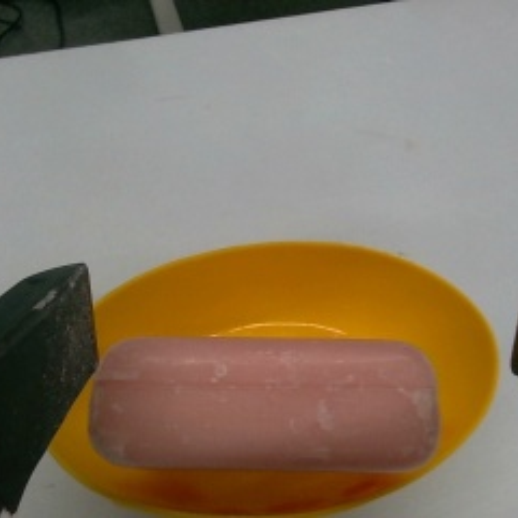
- The orange bowl located at (383, 292) from the pink sausage located at (264, 406), distance?
- 3 inches
- What's the actual width across the pink sausage?
- 1 inch
- Which has the lower depth value, the pink sausage or the orange bowl?
- The pink sausage
- What's your best estimate of how long the pink sausage is?
- 3 inches
